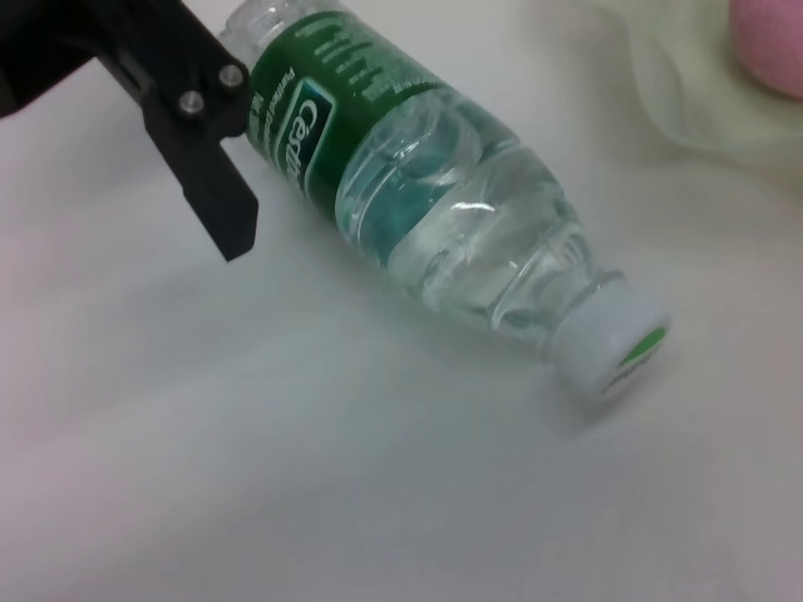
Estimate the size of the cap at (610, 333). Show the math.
Real span: about 3.1 cm
Edge pixels: (571, 388), (639, 293)
Span in the image = sqrt((639 - 571)^2 + (388 - 293)^2) = 117 px
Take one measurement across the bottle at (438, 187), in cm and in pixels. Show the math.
Real span: about 5.7 cm
Edge pixels: (373, 262), (499, 120)
Span in the image = sqrt((499 - 373)^2 + (262 - 120)^2) = 190 px
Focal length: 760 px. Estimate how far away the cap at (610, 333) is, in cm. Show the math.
Distance from the camera = focal length * real span / span in the image = 760 * 3.1 / 117 = 20.1 cm
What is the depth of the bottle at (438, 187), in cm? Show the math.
Distance from the camera = focal length * real span / span in the image = 760 * 5.7 / 190 = 22.8 cm
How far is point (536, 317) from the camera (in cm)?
21.0
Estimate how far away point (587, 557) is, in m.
0.21
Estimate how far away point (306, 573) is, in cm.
22.0
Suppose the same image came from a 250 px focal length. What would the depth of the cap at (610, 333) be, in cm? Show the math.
Distance from the camera = focal length * real span / span in the image = 250 * 3.1 / 117 = 6.6 cm
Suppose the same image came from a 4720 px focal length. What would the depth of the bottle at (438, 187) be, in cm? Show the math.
Distance from the camera = focal length * real span / span in the image = 4720 * 5.7 / 190 = 141.6 cm
